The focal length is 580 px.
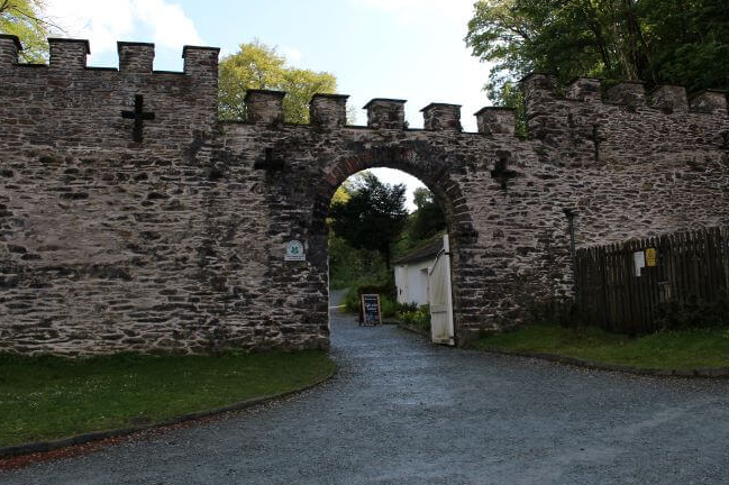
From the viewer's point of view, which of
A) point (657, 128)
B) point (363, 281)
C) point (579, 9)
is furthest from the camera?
point (363, 281)

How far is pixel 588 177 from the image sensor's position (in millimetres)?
13324

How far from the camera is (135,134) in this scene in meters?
10.9

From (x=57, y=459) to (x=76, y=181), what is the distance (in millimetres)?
6554

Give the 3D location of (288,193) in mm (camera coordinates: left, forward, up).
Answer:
(1496, 11341, 958)

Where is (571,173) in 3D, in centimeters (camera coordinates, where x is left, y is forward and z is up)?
(-466, 1320, 156)

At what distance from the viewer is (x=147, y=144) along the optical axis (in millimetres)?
10890

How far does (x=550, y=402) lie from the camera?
679cm

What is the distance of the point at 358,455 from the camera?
4.98 m

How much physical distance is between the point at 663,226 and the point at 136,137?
1175 centimetres

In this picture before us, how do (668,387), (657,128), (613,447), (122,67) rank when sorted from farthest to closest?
(657,128), (122,67), (668,387), (613,447)

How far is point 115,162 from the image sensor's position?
35.2 feet

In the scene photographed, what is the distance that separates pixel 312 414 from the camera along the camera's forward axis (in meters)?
6.62

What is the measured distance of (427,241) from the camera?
26.9 metres

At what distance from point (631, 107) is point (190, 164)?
10168 millimetres

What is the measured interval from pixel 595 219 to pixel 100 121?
34.8 feet

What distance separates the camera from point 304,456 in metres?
5.00

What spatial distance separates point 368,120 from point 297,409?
22.6ft

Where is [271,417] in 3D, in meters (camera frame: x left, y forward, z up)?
(1.05, 6.59, -1.96)

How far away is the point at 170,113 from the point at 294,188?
2.76 metres

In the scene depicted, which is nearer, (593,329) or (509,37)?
(593,329)

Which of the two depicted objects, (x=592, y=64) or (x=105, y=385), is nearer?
(x=105, y=385)
